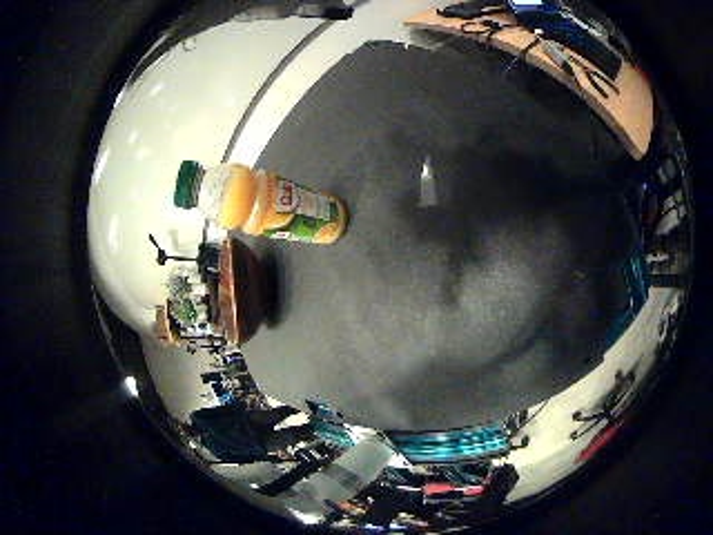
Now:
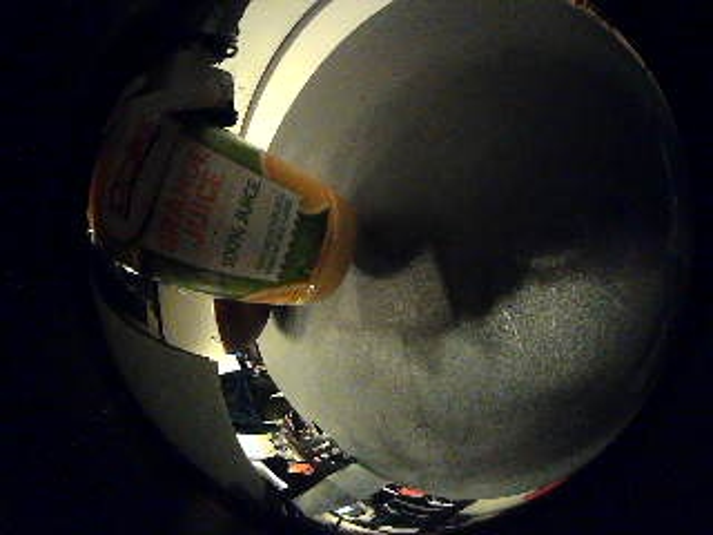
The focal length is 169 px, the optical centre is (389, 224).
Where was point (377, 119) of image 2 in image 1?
[315, 185]
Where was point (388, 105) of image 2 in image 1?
[319, 178]
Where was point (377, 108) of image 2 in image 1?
[314, 179]
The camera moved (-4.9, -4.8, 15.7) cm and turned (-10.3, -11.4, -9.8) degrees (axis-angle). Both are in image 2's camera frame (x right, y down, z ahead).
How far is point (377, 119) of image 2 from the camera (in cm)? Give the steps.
In image 1: (315, 185)
Lens distortion: too large to triangulate
Estimated depth ≈ 13.6 cm
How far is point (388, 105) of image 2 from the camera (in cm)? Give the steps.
In image 1: (319, 178)
Lens distortion: too large to triangulate
Estimated depth ≈ 13.0 cm
